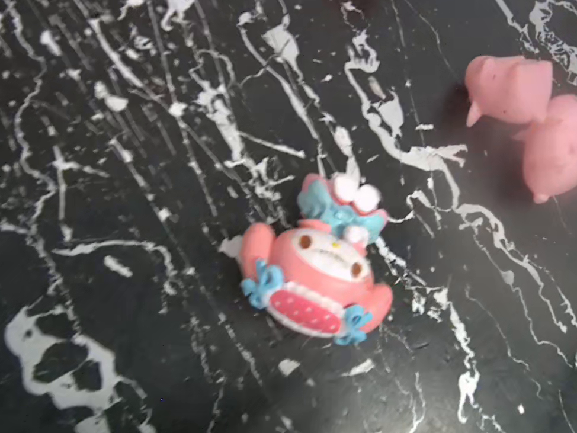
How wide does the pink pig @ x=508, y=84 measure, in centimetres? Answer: ~3.9 cm
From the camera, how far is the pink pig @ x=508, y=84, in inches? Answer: ~7.4 in
